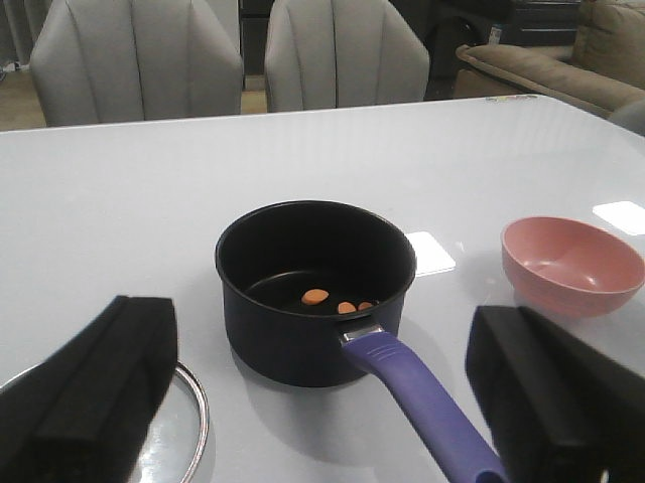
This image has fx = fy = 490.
- what depth is the point at <113, 256> at
Measure in cm.
- Approx. 54.1 cm
- How far does the point at <235, 69> lie from the point of view of this shot? Measure in cm.
- Approx. 123.5 cm
- Order the point at <167, 455> and the point at <567, 71> by distance to the camera: which is closest?
- The point at <167, 455>
- Which of the point at <312, 58> and the point at <393, 242> is at the greater distance from the camera?
- The point at <312, 58>
- From the camera, how far is the point at <335, 319>? Measure in cm.
- Approx. 35.2 cm
